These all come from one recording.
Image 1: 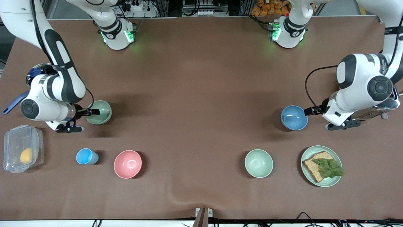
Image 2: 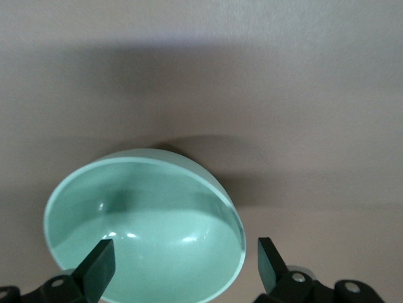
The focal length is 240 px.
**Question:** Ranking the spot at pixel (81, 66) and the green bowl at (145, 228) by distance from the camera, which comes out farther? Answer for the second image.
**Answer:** The green bowl at (145, 228)

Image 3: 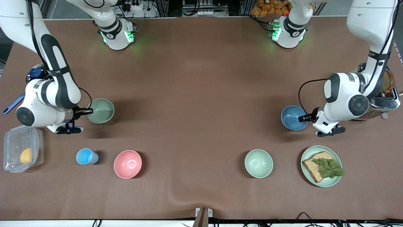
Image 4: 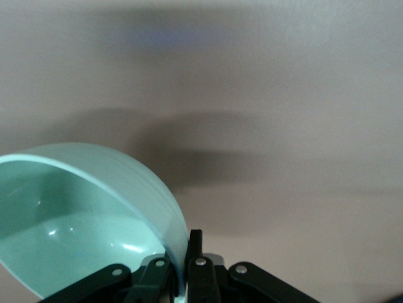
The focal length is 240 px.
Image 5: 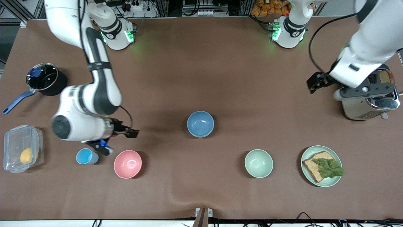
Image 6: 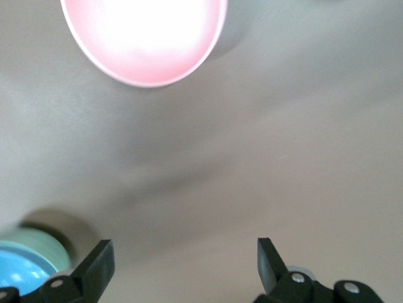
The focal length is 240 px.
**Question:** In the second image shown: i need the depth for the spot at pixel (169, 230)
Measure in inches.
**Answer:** Approx. 8.5in

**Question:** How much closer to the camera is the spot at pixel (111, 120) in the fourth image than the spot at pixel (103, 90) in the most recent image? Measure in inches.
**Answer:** 3.5in

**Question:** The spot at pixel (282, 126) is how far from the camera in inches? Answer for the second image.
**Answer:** Approx. 7.1in

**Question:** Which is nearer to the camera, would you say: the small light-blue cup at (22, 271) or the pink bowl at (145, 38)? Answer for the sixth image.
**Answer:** The pink bowl

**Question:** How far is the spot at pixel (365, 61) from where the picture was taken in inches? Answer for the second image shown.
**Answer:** Approx. 6.3in

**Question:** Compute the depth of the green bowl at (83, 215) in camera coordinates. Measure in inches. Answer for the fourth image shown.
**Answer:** Approx. 6.9in

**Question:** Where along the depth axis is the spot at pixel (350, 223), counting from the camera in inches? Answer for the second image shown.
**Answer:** Approx. 8.4in

